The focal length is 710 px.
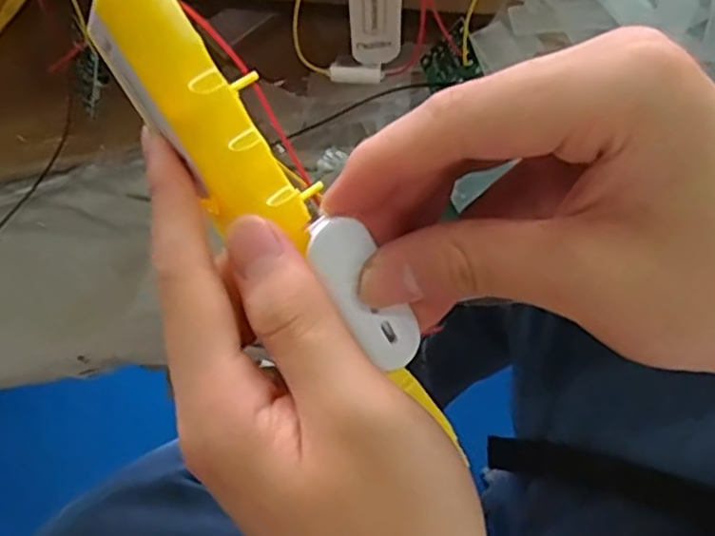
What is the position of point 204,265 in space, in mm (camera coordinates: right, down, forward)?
(-39, -1, 183)

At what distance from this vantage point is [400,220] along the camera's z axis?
0.620 feet

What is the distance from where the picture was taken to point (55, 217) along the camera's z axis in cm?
32.7

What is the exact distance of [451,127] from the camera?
0.531ft

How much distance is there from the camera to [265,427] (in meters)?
0.168

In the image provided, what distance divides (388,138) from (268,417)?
0.073 metres

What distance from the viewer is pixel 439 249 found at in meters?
0.181

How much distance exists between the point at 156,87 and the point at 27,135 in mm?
183

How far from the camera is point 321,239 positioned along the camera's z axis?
7.20 inches

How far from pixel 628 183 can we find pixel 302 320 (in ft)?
0.263

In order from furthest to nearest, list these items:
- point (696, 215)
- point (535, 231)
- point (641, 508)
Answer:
point (641, 508)
point (535, 231)
point (696, 215)

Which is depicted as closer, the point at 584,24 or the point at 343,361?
the point at 343,361

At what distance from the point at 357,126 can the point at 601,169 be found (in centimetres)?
18.4

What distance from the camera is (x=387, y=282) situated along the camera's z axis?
0.186 metres

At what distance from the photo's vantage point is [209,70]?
0.598 ft

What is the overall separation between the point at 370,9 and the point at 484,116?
0.414 feet

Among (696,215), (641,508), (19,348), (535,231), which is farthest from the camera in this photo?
(641,508)

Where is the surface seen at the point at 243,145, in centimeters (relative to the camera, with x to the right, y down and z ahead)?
(-3.0, -3.2, 18.6)

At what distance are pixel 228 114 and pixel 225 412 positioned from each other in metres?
0.076

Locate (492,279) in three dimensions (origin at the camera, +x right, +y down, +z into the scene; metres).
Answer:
(0.034, 0.003, 0.177)

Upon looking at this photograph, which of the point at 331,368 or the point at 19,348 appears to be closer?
the point at 331,368

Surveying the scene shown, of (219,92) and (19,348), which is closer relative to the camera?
(219,92)

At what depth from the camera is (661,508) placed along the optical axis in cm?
44.3
